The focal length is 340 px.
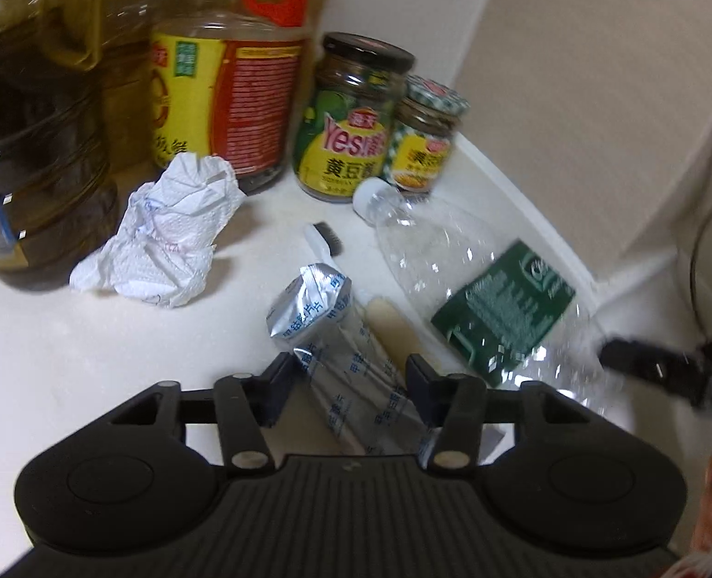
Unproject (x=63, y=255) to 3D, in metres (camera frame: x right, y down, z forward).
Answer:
(-0.162, -0.017, 0.139)

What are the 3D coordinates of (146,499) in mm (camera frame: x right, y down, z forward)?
(-38, 39, 45)

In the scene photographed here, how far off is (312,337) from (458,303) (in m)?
0.083

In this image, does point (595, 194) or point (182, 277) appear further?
point (595, 194)

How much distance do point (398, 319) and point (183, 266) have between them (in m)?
0.121

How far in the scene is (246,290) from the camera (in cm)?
19.1

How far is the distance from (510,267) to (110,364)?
8.95 inches

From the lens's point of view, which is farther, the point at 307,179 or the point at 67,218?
the point at 307,179

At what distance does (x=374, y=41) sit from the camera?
0.195 metres

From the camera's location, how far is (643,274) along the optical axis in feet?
0.834

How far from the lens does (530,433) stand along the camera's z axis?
6.6 centimetres

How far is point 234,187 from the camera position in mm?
172

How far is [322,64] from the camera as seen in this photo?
189 mm

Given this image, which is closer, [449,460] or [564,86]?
[449,460]

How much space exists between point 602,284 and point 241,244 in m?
0.252

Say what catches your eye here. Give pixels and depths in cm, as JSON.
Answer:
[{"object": "toothbrush", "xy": [328, 240], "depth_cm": 23.4}, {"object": "yellow-and-red-labelled bottle", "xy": [222, 88], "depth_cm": 16.2}, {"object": "crumpled silver foil packet", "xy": [346, 355], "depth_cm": 14.4}, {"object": "white counter", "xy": [83, 355], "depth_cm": 13.4}, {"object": "crumpled white paper", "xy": [162, 249], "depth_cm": 15.1}, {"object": "green label", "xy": [490, 300], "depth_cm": 18.0}]

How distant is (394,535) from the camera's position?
43 millimetres

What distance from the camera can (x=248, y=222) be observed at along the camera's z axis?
0.740 feet
